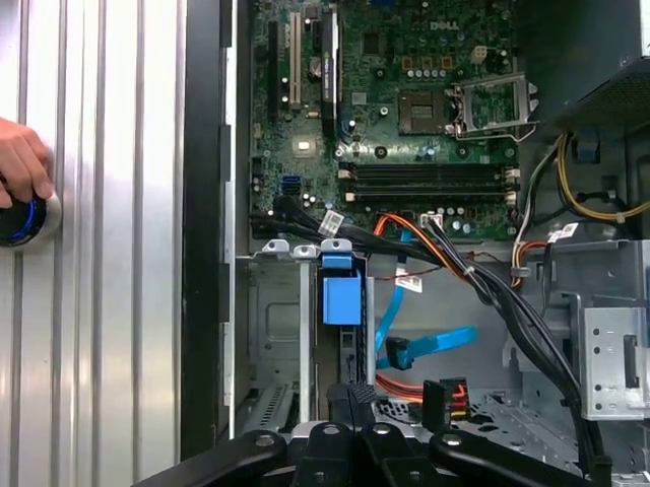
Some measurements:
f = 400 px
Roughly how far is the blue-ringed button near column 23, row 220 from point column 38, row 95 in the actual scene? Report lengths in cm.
about 13.5 cm

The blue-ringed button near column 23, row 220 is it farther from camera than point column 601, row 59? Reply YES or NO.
YES

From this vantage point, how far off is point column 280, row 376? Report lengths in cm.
about 37.7 cm

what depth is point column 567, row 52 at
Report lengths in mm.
about 301 mm

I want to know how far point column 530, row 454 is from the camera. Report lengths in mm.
about 262 mm

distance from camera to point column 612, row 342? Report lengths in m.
about 0.217 m

